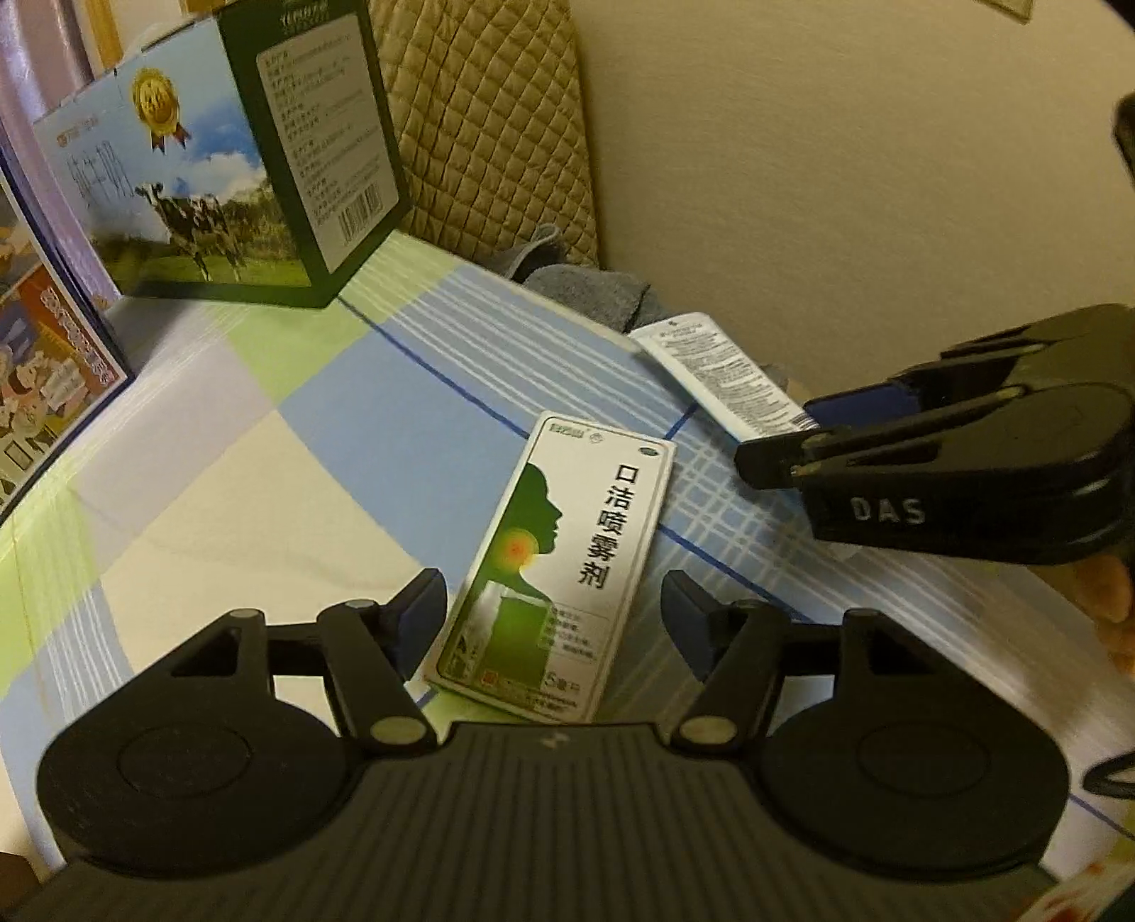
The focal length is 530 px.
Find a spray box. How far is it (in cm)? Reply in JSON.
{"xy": [561, 561], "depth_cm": 19.4}
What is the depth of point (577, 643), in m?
0.176
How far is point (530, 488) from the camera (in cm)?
21.3
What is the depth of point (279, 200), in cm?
23.4
